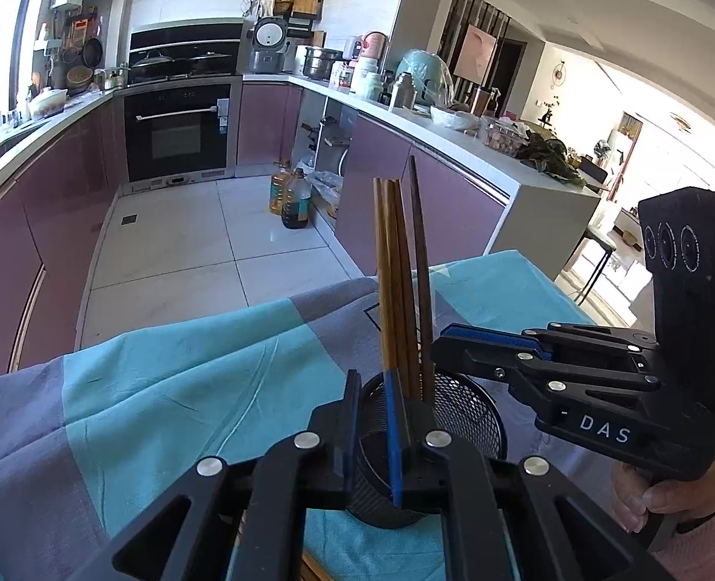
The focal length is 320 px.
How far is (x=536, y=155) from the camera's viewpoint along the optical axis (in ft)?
2.697

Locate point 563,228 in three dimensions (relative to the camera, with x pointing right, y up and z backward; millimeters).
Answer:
(650, 204, -842)

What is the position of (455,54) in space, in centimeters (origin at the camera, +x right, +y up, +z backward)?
(102.6, 257.2, -262.2)

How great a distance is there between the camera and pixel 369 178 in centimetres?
120.4

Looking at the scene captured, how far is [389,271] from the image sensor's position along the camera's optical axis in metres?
0.154

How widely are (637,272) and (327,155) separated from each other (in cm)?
423.4

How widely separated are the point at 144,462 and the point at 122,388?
0.227 ft

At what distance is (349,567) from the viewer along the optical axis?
6.14 inches

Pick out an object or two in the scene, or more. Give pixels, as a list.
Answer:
- black mesh holder (467,418)

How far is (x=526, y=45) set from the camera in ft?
9.510

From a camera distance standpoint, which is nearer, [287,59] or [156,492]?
[156,492]

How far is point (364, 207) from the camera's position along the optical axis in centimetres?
128.8

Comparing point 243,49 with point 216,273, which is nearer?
point 216,273

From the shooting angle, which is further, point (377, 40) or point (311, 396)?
point (377, 40)

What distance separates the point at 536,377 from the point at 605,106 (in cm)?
646.1

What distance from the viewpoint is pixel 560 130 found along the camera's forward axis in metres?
3.759

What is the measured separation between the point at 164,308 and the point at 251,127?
1.443 m

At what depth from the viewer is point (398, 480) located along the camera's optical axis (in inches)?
2.67
